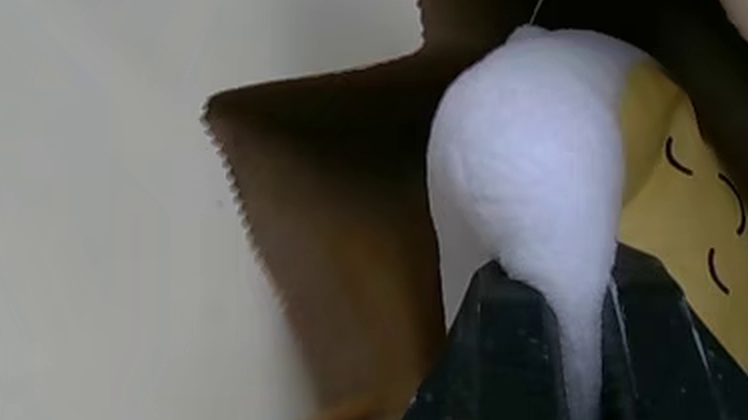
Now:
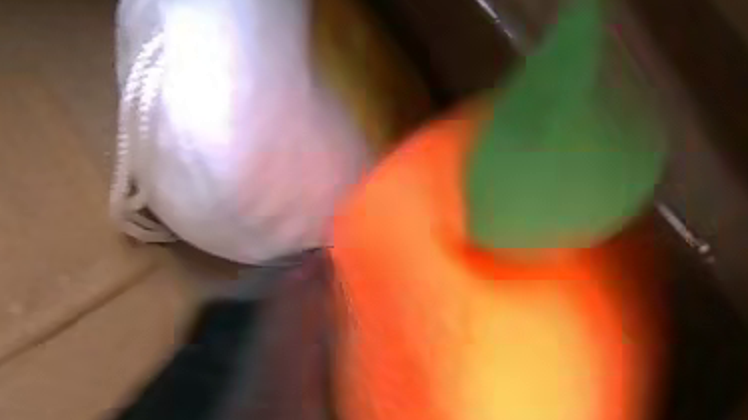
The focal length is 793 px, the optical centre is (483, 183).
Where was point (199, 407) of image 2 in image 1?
on the gripper
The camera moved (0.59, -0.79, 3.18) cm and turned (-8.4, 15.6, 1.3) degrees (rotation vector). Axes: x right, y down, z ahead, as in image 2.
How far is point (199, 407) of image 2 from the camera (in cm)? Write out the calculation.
Match in image 1: it moves with the camera, so can't triangulate
Estimated depth ≈ 6.9 cm
